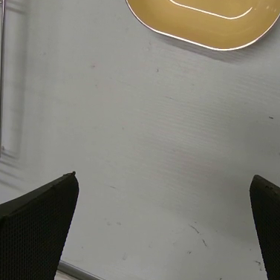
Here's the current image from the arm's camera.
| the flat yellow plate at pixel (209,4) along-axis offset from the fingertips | 7.6 inches |
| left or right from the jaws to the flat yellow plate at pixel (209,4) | Right |
